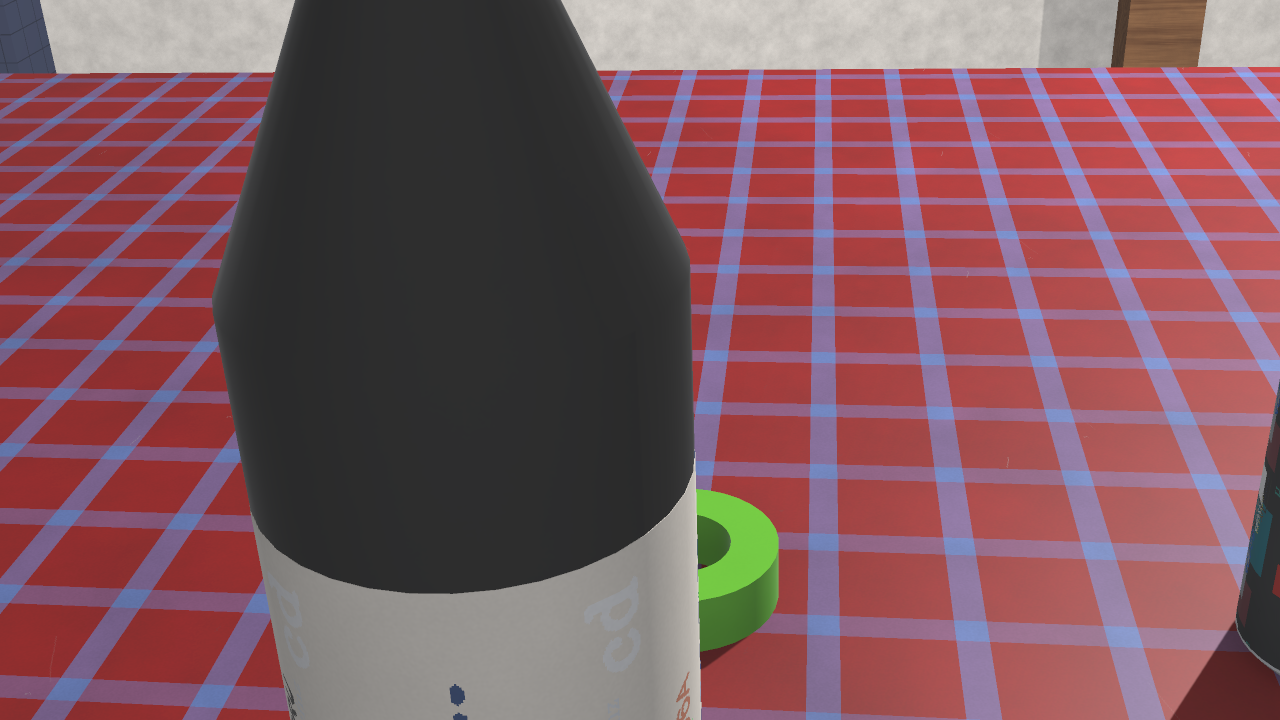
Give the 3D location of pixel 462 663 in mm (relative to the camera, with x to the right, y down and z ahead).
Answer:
(-27, 46, 222)

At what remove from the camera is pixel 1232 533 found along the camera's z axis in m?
0.481

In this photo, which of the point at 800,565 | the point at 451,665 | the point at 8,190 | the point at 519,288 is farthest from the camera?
the point at 8,190

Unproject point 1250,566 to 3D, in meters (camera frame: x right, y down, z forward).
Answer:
(0.176, 0.059, 0.418)

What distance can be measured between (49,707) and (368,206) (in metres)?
0.292

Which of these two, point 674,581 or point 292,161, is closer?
point 292,161

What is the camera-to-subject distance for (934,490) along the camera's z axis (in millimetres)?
510

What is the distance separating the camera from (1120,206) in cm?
73.7

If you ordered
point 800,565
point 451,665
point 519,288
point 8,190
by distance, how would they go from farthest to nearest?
point 8,190
point 800,565
point 451,665
point 519,288

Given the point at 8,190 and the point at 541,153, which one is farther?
the point at 8,190

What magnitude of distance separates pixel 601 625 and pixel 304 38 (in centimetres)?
9.9

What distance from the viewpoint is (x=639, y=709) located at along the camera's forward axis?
0.241 meters

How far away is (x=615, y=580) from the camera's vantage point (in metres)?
0.226

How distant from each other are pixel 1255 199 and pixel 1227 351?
18.0cm

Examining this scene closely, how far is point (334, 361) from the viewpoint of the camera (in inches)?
7.94

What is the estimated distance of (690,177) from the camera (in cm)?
79.8

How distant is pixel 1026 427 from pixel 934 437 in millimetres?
36

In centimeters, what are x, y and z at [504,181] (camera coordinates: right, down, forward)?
(-1.9, -2.5, 20.0)

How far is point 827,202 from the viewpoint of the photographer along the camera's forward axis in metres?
0.758

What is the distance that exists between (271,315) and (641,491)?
2.42 inches

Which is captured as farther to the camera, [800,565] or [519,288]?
[800,565]

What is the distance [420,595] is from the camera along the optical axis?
0.217 metres

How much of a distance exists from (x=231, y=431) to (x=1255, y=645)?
1.222ft
